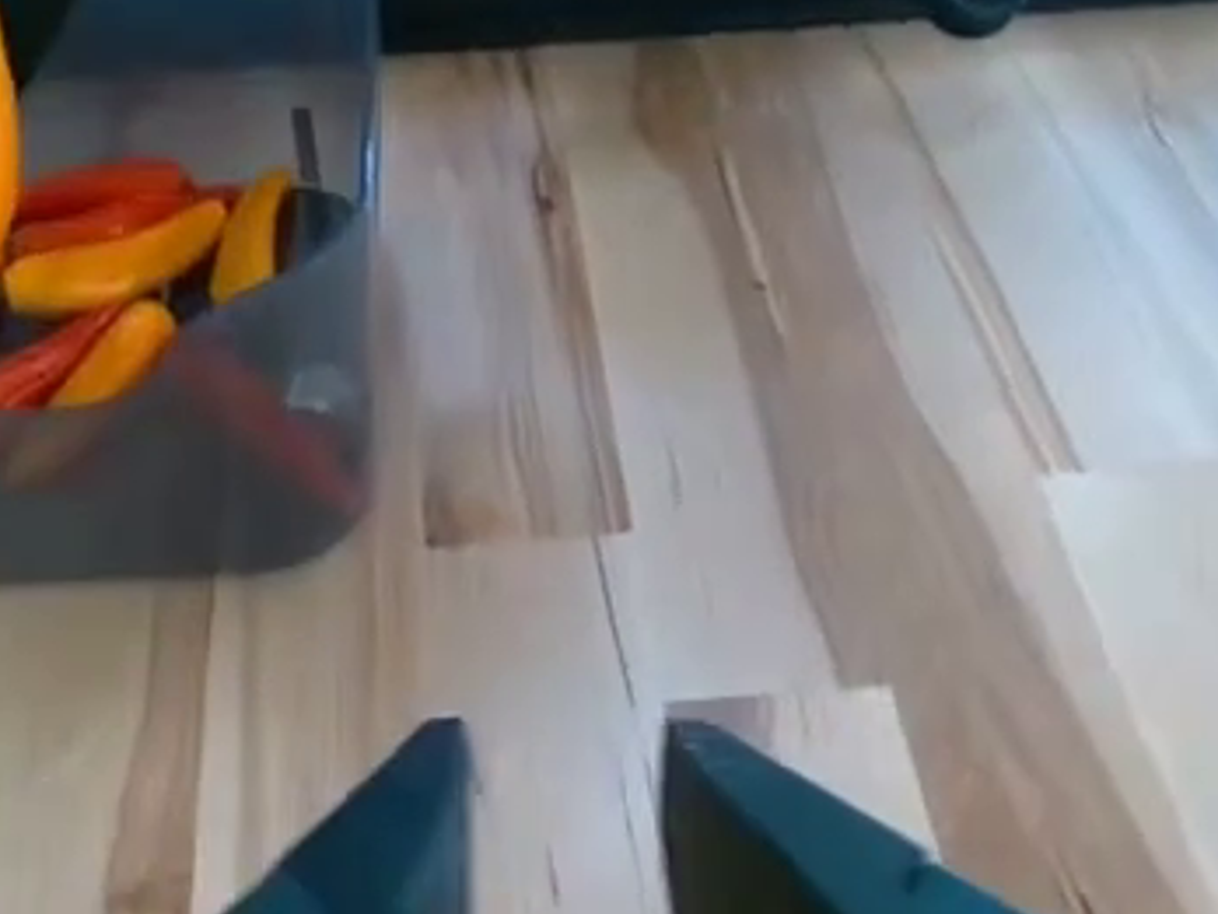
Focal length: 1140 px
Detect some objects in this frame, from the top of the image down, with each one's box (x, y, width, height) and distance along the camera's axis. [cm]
- red pepper: [14, 158, 178, 66], 28.7 cm
- red pepper: [10, 193, 186, 66], 27.8 cm
- red pepper: [164, 347, 200, 171], 18.7 cm

